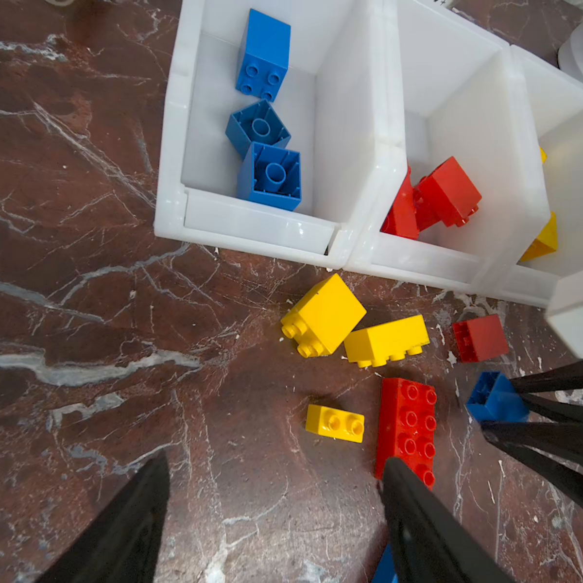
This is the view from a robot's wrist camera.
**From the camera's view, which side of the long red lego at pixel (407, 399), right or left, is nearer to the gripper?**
Left

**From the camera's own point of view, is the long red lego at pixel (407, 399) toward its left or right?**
Right

